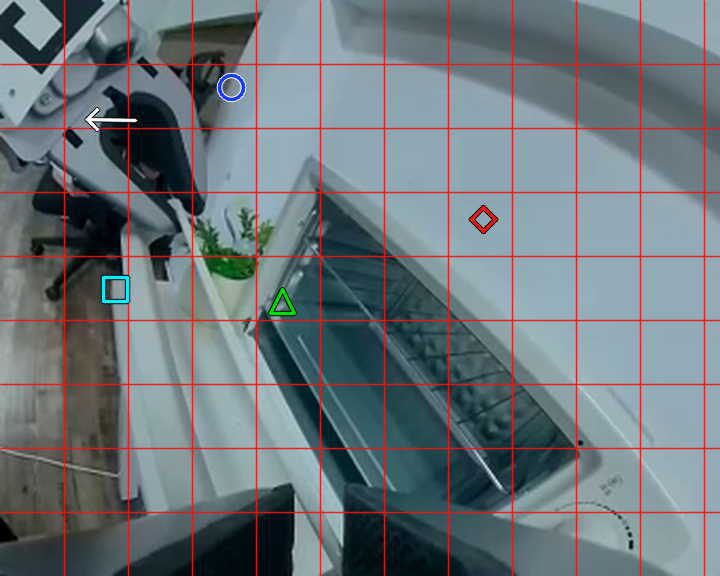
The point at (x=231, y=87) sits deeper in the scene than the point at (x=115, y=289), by 32.0 inches.
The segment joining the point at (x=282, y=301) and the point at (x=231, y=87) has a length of 49.3 inches.
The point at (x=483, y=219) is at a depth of 26.5 inches.
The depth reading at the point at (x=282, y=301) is 15.6 inches.
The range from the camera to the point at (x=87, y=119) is 5.4 inches.
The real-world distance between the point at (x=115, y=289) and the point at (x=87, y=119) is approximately 12.8 inches.
